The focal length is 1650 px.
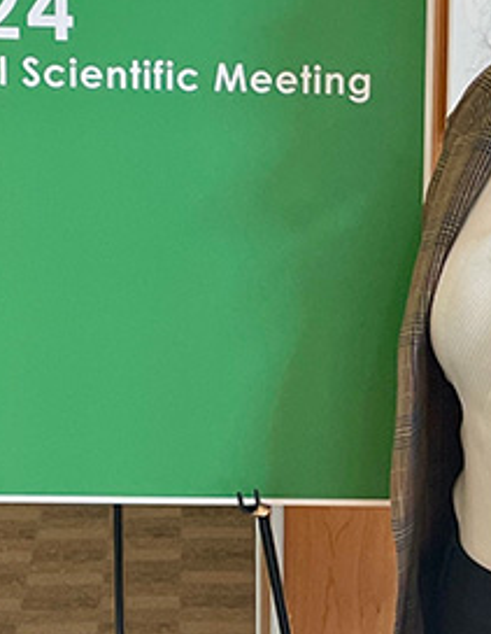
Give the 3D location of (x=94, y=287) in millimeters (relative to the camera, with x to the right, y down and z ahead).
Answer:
(-156, -30, 1736)

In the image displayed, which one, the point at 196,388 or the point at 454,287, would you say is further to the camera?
the point at 196,388

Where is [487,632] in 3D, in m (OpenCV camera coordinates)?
(0.21, 0.28, 1.43)

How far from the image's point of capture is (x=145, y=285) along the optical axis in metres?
1.73

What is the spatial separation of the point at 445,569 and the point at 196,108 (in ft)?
1.75

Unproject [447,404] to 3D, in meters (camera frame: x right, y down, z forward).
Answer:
(0.19, 0.08, 1.55)

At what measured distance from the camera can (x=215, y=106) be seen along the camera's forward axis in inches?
67.0

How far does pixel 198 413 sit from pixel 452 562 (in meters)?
0.36

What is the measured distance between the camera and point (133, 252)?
1.73 metres

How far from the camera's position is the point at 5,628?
4.62 m

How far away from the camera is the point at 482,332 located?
1.42m

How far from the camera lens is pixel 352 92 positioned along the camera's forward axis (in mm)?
1701

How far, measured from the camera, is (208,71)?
1697 mm

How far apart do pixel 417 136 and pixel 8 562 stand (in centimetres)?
373

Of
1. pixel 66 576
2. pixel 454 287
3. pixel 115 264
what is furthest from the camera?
pixel 66 576

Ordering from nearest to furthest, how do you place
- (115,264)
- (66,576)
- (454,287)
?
(454,287) < (115,264) < (66,576)

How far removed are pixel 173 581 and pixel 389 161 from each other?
352 centimetres

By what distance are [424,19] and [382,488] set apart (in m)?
0.49

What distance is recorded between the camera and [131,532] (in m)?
5.52

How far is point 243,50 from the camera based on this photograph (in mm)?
1694

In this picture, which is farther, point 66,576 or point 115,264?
point 66,576

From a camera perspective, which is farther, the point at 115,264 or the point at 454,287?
the point at 115,264

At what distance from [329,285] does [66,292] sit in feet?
0.90
